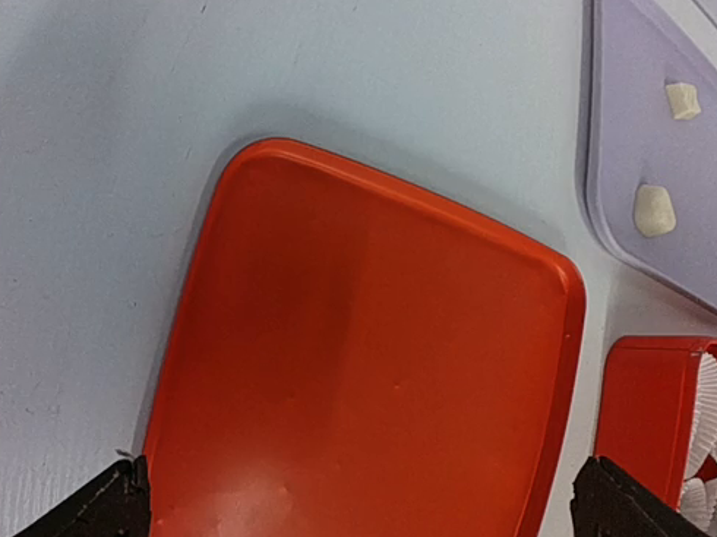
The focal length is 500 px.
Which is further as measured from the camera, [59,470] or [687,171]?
[687,171]

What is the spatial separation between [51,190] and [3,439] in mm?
88

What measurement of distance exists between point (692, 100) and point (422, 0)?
0.236 meters

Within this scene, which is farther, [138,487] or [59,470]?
[59,470]

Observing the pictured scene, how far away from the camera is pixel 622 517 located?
7.4cm

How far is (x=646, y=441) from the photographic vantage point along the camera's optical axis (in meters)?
0.220

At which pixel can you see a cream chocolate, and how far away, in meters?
[654,209], 0.266 meters

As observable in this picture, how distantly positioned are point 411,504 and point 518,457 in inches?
2.41

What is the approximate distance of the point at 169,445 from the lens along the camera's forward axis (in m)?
0.157

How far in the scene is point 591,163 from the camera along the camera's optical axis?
0.252 metres

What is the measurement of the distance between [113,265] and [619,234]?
0.857 ft

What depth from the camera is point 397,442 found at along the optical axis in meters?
0.195

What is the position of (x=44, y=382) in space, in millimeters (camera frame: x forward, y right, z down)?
(142, -105, 40)

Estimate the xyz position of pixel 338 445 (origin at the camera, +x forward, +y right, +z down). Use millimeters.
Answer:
(184, -8, 68)

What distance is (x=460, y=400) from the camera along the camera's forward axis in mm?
209

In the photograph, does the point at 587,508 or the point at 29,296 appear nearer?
the point at 587,508

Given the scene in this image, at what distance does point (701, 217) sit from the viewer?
316 mm

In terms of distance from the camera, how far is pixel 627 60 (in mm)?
289
